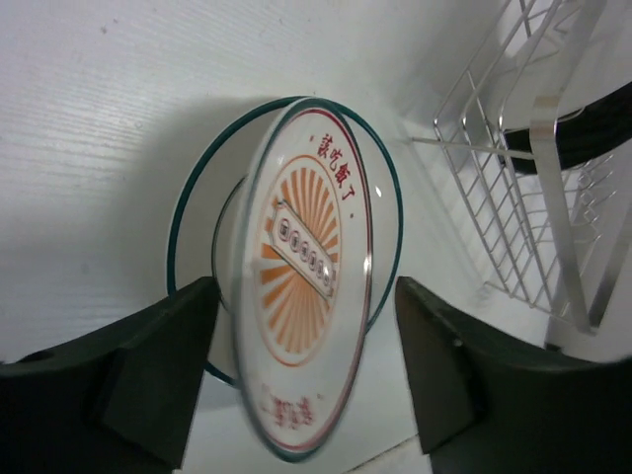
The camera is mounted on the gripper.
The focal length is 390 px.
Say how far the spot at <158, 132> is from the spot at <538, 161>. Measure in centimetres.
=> about 21.5cm
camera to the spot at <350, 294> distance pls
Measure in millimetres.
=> about 260mm
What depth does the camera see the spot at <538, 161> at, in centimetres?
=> about 23.2cm
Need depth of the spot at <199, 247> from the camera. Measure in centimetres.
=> about 19.9cm
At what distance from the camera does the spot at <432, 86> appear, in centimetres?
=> about 31.1cm
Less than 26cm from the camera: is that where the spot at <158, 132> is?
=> yes
